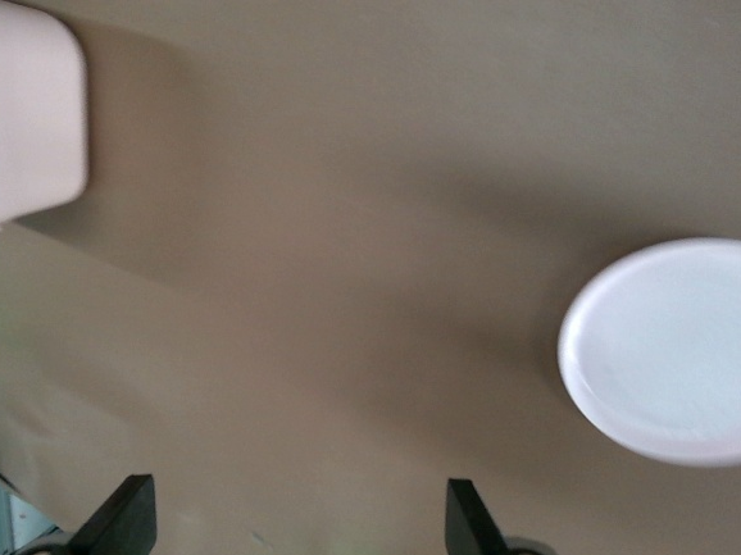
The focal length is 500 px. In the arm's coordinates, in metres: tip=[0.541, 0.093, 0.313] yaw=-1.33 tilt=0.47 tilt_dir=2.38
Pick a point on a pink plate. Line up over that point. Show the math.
Pink plate: pixel (669, 347)
Spot straight below the gripper: (462, 258)
Offset right in the picture ≈ 0.171 m
Offset up in the picture ≈ -0.058 m
Picture right, in the arm's axes = (cos(yaw), sin(yaw)) = (cos(-1.33), sin(-1.33)) = (0.238, -0.971)
Picture up, in the arm's axes = (-sin(yaw), cos(yaw)) = (0.971, 0.238)
Move = offset right × picture right + offset up × picture up = 0.171 × (0.238, -0.971) + (-0.058) × (0.971, 0.238) = (-0.016, -0.180) m
Goal = tip + move = (0.541, 0.093) + (-0.016, -0.180) = (0.525, -0.087) m
Length of the move = √((-0.016)² + (-0.180)²) = 0.181 m
Lined up already (within 0.02 m)? 0.181 ≥ 0.02, so no
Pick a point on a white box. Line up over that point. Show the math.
White box: pixel (1, 117)
Spot straight below the gripper: (462, 258)
Offset right in the picture ≈ -0.382 m
Offset up in the picture ≈ 0.124 m
Picture right, in the arm's axes = (cos(yaw), sin(yaw)) = (cos(-1.33), sin(-1.33)) = (0.238, -0.971)
Picture up, in the arm's axes = (-sin(yaw), cos(yaw)) = (0.971, 0.238)
Move = offset right × picture right + offset up × picture up = -0.382 × (0.238, -0.971) + 0.124 × (0.971, 0.238) = (0.029, 0.400) m
Goal = tip + move = (0.541, 0.093) + (0.029, 0.400) = (0.570, 0.493) m
Length of the move = √(0.029² + 0.400²) = 0.401 m
Lined up already (within 0.02 m)? 0.401 ≥ 0.02, so no
